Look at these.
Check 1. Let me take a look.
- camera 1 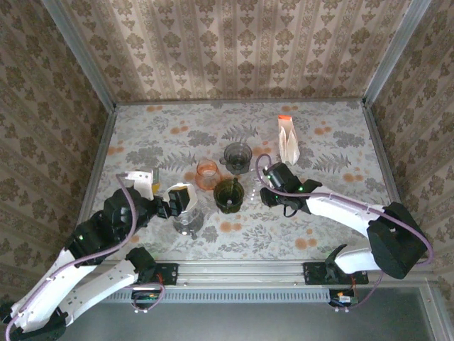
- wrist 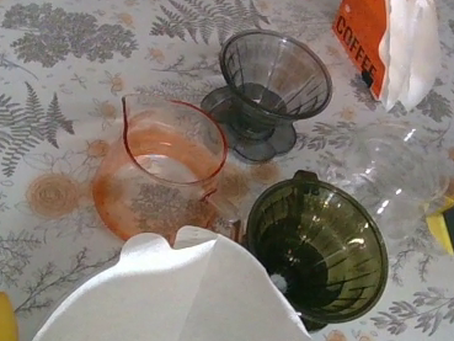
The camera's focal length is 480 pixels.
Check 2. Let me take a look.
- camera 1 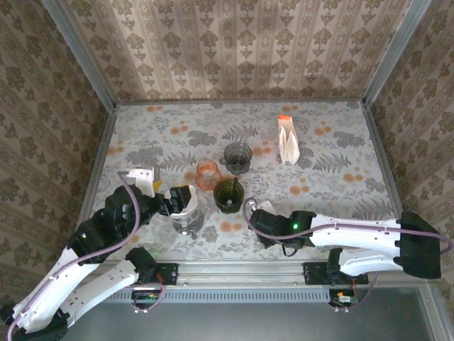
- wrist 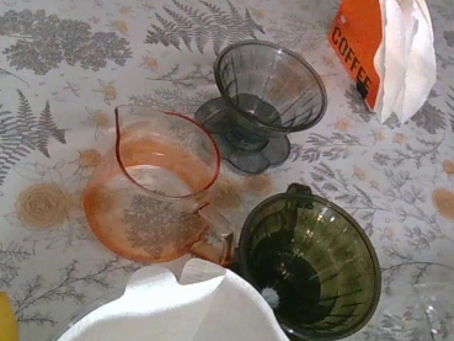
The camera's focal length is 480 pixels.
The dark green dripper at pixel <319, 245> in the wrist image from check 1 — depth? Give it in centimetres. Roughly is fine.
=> ~39 cm
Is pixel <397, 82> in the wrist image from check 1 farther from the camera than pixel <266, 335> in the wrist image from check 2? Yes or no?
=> yes
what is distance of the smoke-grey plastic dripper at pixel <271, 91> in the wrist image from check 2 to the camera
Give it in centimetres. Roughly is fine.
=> ~46 cm
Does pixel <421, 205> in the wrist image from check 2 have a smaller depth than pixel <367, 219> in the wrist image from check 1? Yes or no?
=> no
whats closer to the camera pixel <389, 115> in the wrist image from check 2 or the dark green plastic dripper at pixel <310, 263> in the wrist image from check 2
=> the dark green plastic dripper at pixel <310, 263> in the wrist image from check 2
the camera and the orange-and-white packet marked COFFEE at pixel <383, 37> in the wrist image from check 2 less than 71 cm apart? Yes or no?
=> yes
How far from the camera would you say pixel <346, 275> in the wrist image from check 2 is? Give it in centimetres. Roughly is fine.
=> ~36 cm
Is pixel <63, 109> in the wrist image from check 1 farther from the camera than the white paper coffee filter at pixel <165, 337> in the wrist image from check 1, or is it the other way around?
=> pixel <63, 109> in the wrist image from check 1
